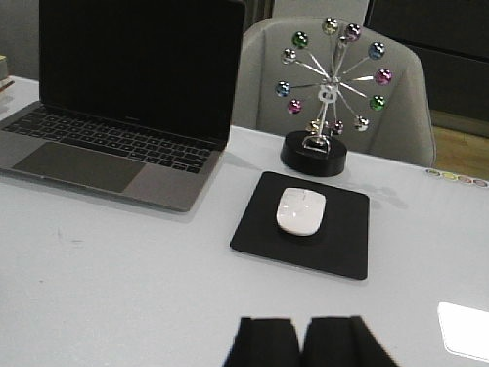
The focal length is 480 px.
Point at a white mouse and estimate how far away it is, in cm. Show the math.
Location: (301, 206)
Edge pixels: (277, 206), (322, 217)
Span in the image = sqrt((322 - 277)**2 + (217 - 206)**2) = 46 px
Physical span ~ 5.8 cm
Depth = focal length * physical span / span in the image = 480 * 5.8 / 46 = 60.5 cm
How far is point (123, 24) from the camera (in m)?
0.705
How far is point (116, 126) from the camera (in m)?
0.736
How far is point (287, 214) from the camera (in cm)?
59.9
